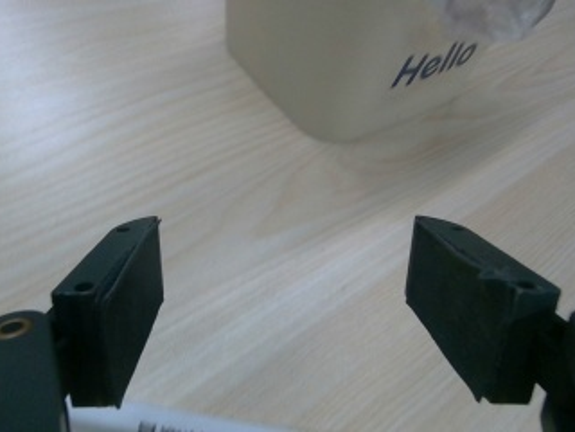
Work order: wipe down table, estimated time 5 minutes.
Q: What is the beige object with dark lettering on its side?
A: A box-like container
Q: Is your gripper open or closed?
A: My gripper is open.
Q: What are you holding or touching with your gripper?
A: Nothing
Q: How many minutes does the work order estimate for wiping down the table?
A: The work order estimates 5 minutes.
Q: How much larger is the depth of point 72,45 than that of the cream tub near 335,74? Give it in mm.
A: 55 millimeters
